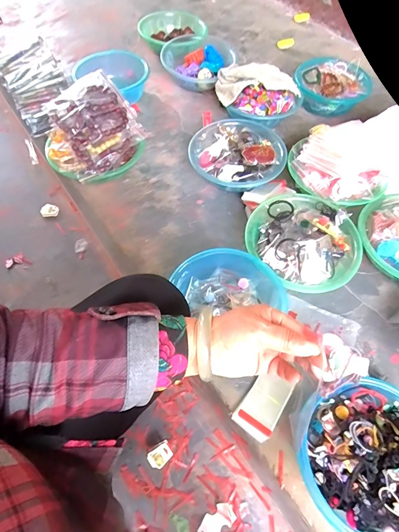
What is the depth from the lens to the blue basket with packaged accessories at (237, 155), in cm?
84.7
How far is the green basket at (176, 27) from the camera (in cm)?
114.4
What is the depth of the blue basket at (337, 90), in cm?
102.1
